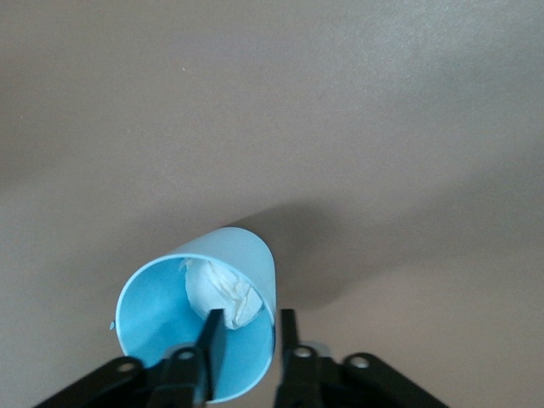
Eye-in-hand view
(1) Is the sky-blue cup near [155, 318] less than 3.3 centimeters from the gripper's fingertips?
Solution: No.
